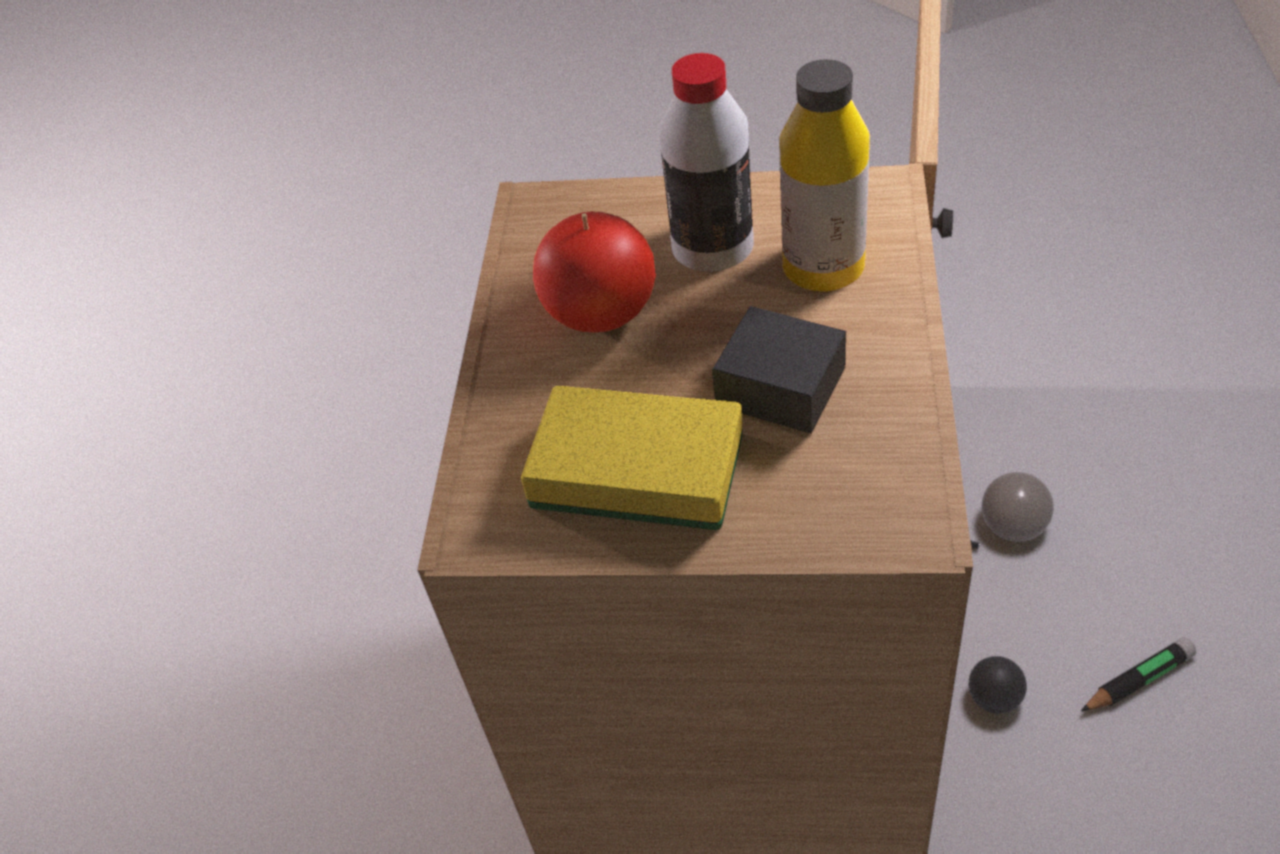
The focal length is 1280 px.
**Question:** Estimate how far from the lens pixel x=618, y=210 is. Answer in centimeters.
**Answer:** approx. 83.5 centimetres

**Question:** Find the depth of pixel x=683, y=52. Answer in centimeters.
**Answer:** approx. 184.9 centimetres

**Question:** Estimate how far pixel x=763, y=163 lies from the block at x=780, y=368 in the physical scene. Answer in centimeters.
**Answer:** approx. 102.9 centimetres

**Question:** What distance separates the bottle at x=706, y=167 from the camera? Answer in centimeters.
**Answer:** approx. 72.8 centimetres

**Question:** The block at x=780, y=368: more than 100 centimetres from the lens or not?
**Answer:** no

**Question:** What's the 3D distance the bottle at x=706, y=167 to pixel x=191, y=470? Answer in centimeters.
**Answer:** approx. 89.2 centimetres

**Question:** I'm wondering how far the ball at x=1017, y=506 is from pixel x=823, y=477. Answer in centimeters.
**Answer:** approx. 58.3 centimetres

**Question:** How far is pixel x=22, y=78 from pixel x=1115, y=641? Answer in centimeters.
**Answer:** approx. 177.9 centimetres

